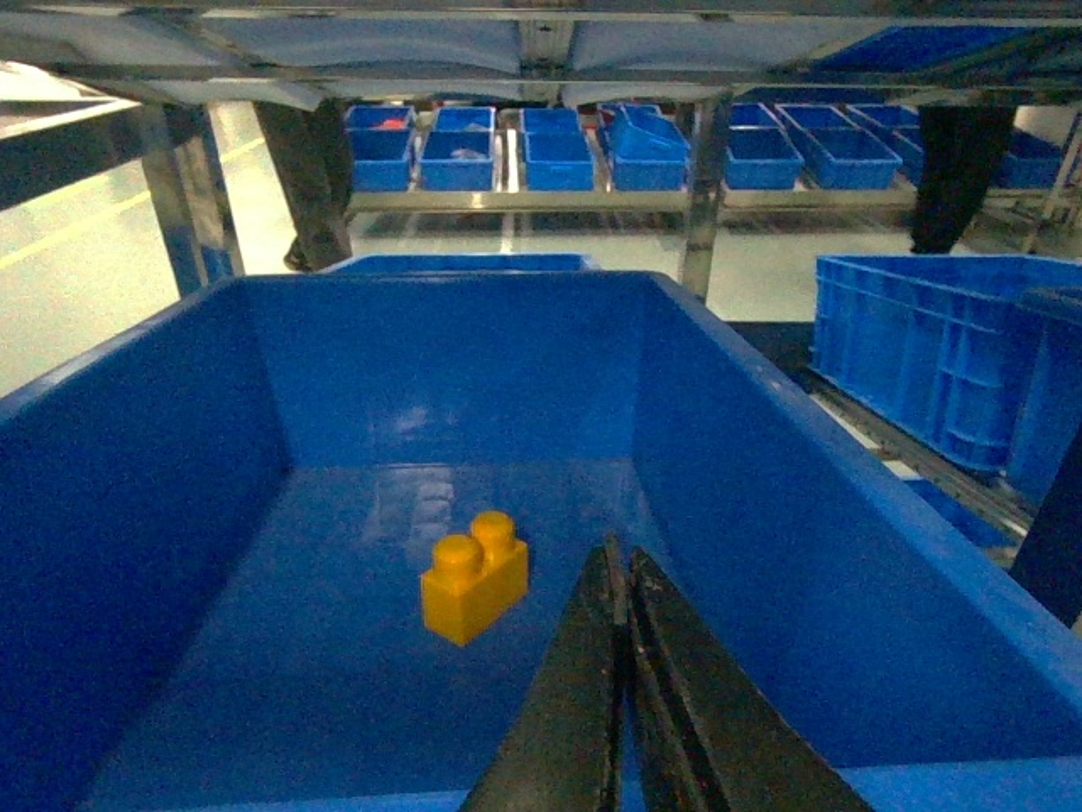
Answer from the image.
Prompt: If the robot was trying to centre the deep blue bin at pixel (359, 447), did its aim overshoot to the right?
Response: Yes

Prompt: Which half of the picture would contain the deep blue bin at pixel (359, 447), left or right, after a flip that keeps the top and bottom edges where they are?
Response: Right

